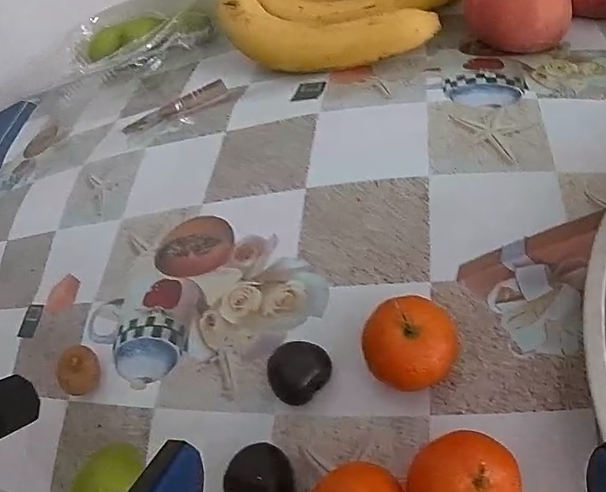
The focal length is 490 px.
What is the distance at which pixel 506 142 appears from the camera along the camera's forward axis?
24.2 cm

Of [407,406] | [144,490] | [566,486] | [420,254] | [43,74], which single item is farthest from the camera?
[43,74]

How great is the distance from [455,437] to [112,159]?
318 mm

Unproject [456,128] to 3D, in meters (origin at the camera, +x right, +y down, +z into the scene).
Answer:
(0.084, -0.068, 0.258)

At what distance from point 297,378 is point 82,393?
0.13m

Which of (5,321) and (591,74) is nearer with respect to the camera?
(591,74)

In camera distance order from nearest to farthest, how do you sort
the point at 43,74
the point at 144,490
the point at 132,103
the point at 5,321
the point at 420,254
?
1. the point at 144,490
2. the point at 420,254
3. the point at 5,321
4. the point at 132,103
5. the point at 43,74

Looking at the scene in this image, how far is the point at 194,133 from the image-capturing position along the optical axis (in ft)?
1.10

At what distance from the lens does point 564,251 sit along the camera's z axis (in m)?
0.20

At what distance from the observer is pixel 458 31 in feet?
1.06

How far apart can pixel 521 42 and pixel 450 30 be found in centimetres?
7.0

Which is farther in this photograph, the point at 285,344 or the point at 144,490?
the point at 285,344

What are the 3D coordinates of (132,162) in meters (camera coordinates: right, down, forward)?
(-0.127, -0.063, 0.342)

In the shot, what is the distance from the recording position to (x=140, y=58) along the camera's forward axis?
350 millimetres

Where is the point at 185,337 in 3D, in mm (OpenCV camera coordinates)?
(-61, 45, 240)

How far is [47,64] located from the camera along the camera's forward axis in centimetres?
52.6

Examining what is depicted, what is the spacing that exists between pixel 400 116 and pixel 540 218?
0.11 meters

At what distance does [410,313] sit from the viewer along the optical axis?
175 mm

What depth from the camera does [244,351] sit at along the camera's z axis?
223mm

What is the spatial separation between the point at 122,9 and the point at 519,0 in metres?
0.40

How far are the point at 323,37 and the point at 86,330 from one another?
0.785 feet

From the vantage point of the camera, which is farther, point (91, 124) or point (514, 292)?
point (91, 124)

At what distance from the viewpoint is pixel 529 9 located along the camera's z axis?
251 mm
